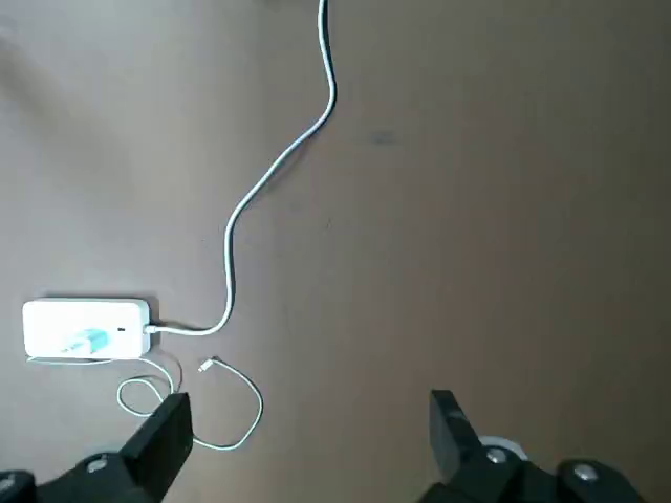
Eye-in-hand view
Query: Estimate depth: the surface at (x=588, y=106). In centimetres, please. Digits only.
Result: 58.8
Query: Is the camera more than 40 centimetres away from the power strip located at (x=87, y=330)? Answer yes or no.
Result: Yes.
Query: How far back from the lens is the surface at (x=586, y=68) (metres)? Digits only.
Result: 0.583
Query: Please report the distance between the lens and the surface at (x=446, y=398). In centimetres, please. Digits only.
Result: 12.6
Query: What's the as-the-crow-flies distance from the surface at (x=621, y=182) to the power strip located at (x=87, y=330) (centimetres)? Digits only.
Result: 82.9
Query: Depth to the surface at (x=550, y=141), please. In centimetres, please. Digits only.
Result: 59.4
